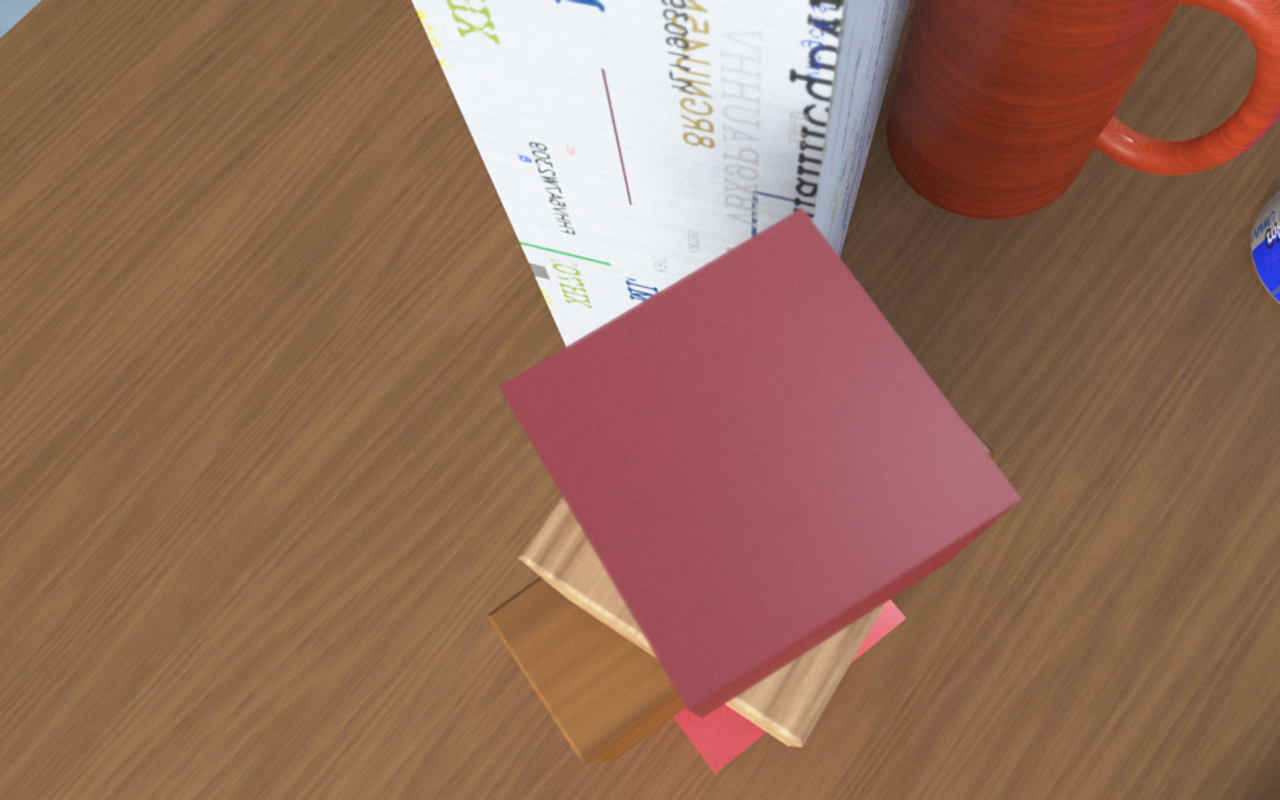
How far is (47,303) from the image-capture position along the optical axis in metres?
0.361

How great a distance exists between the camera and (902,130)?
12.92 inches

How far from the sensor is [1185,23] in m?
0.353

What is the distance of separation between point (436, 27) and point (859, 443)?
8.1 centimetres

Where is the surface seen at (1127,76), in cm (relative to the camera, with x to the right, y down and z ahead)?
(13.1, -8.7, 27.5)

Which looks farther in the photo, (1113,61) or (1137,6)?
(1113,61)

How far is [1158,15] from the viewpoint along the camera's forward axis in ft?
0.820

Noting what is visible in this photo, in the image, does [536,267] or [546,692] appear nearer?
[546,692]

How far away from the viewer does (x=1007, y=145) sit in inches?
11.67

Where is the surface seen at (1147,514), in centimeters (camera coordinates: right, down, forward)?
(15.0, 3.4, 30.3)

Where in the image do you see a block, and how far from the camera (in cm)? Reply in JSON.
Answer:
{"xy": [756, 460], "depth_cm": 10.7}

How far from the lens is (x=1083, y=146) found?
30.5 centimetres

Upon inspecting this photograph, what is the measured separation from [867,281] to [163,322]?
0.786 feet

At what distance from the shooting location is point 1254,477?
11.94 inches

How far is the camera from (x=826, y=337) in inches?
4.34

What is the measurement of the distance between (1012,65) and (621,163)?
0.153m

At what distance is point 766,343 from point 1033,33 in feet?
0.603

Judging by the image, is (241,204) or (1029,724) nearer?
(1029,724)
